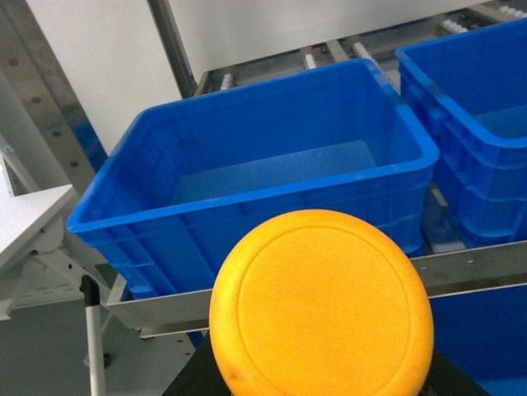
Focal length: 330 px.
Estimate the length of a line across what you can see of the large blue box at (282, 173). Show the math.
True size ≈ 42.1 cm
Endpoints: (77, 207), (436, 149)
Size in pixels = √((436 − 77)² + (207 − 149)²) = 364 px
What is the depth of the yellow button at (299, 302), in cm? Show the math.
True size ≈ 4.5 cm
Endpoints: (212, 302), (428, 302)
Size in pixels = 428 − 212 = 216 px
Depth = focal length × true size ÷ size in pixels = 330 × 4.5 ÷ 216 = 6.9 cm
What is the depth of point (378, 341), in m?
0.07
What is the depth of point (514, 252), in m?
0.39
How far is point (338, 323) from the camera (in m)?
0.06
